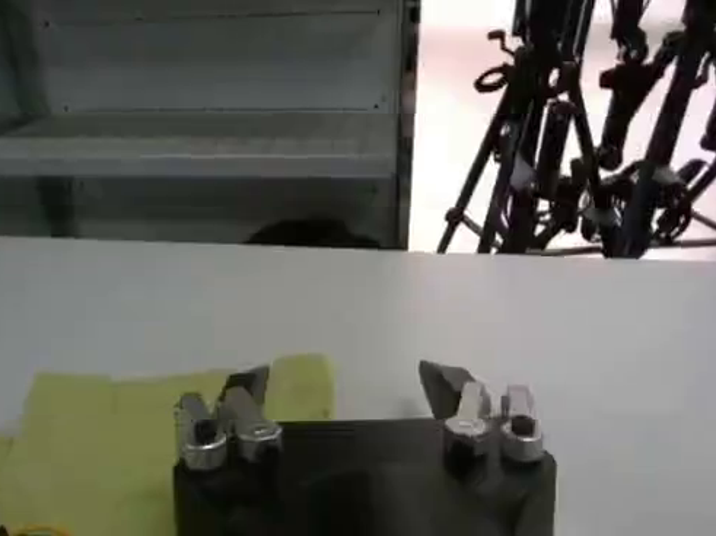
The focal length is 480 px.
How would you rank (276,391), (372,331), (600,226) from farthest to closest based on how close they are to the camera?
(600,226) > (372,331) > (276,391)

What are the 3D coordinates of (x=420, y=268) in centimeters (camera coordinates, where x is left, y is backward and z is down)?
(-4.4, -34.9, 0.1)

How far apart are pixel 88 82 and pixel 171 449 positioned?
4.067ft

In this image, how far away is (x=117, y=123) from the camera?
1.084 metres

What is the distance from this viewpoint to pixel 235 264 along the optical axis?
0.356 m

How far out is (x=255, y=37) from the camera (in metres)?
1.088

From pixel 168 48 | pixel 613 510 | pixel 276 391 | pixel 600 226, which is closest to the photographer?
pixel 613 510

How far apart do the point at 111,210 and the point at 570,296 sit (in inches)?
49.89

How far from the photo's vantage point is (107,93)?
1169mm

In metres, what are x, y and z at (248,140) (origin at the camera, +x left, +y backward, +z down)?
(0.210, -0.921, -0.244)

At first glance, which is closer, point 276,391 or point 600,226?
point 276,391

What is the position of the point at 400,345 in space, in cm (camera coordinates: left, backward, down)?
(-2.3, -26.9, 4.3)

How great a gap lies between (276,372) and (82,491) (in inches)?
3.95

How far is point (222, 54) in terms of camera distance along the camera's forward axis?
43.68 inches

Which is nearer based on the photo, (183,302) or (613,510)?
(613,510)

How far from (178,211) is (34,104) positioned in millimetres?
431

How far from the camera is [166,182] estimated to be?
4.026ft

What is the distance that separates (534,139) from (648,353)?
2.342 ft

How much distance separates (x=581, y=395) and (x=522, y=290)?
9.8 cm

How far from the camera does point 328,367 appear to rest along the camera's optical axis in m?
0.255

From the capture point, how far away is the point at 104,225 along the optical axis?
1300 mm

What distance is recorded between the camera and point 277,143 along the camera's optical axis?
35.34 inches

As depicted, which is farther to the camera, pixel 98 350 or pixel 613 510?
pixel 98 350
